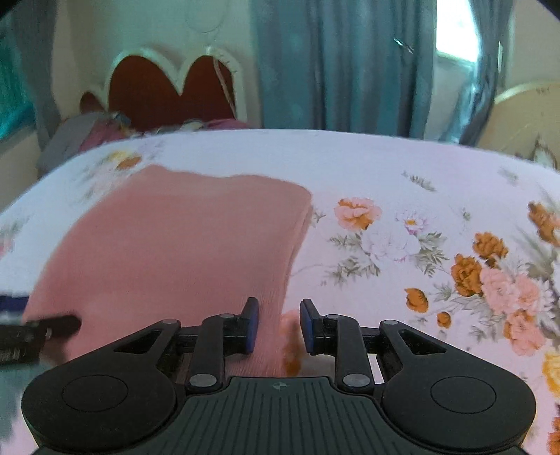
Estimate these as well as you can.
From where the picture was taken, the surface at (360,243) is about 0.237 m away.
The distance between the lens and the surface at (379,183) is 0.317 m.
The surface at (194,168) appears at a camera distance of 0.375 m.
The estimated depth of the surface at (442,104) from the camera is 1.016 m.
The camera sees the surface at (70,194) at a depth of 0.355 m.
As the crow flies, the surface at (225,245) to the surface at (442,104) is 1.398 m.
